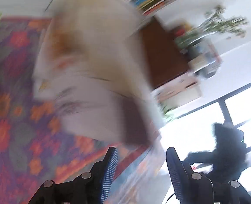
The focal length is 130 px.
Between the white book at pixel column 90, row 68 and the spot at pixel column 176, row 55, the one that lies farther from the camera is the spot at pixel column 176, row 55.
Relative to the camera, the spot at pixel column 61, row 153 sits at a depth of 211 mm.
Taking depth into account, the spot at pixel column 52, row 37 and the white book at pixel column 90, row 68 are 158 mm apart.
